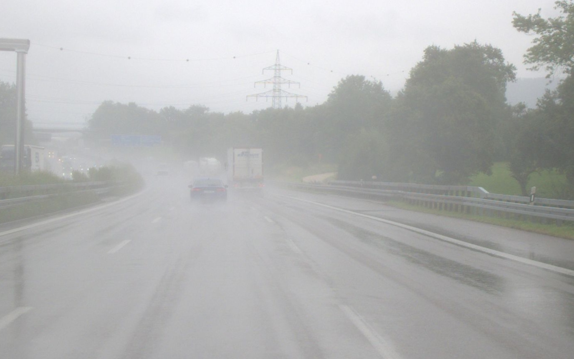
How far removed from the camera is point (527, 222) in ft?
143

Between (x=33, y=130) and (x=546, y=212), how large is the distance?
30325 millimetres

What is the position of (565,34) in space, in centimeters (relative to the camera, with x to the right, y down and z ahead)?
(1464, -762, 7586)

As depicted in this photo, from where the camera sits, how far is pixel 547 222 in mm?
42440

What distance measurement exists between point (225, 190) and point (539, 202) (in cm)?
2617

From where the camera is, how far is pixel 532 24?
239 feet

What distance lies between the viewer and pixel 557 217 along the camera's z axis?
1663 inches

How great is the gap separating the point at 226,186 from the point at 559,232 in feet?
99.4

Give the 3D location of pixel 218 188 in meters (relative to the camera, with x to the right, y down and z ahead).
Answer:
(-3.19, 0.40, 66.91)

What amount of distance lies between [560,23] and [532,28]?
1.40 metres

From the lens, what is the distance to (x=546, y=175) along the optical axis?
4284cm

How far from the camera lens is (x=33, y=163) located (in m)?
66.1

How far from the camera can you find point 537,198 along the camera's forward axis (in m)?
42.9

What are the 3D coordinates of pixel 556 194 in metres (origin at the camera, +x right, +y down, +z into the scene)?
(8.03, 0.44, 42.89)

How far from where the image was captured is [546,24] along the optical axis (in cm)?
7264

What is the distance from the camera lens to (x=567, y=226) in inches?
1542

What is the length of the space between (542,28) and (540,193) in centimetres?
3138
